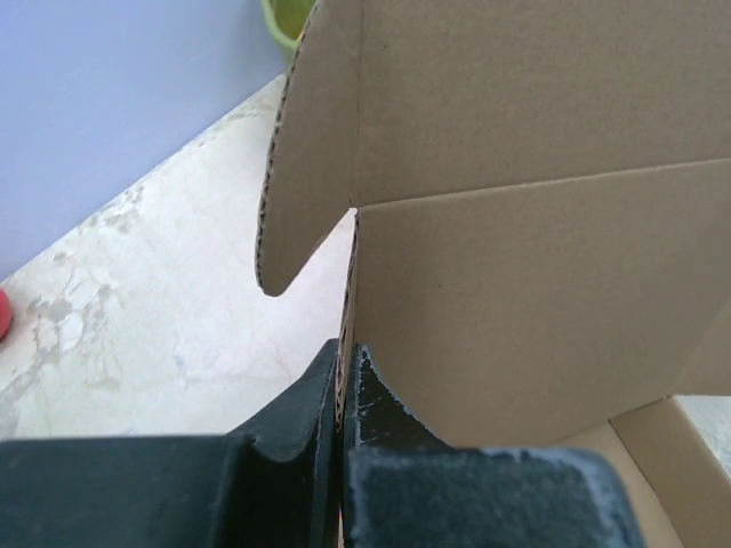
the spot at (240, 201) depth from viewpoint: 53 centimetres
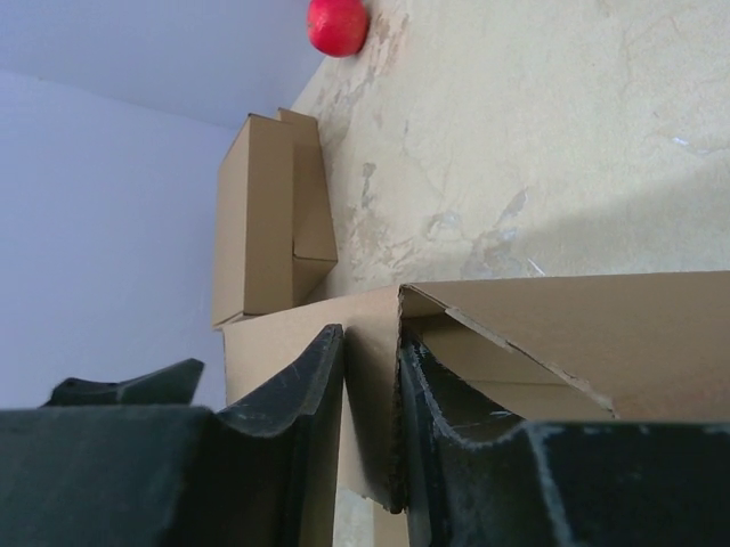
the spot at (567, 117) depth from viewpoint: 31 centimetres
